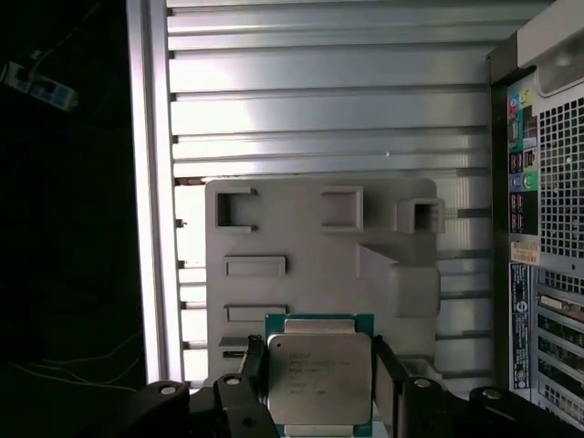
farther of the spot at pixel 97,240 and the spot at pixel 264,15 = spot at pixel 97,240
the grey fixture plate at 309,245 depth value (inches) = 13.3
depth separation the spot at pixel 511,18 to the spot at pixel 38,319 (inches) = 33.3
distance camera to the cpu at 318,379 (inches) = 5.8
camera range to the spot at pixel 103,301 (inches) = 46.3
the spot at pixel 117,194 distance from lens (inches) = 45.4
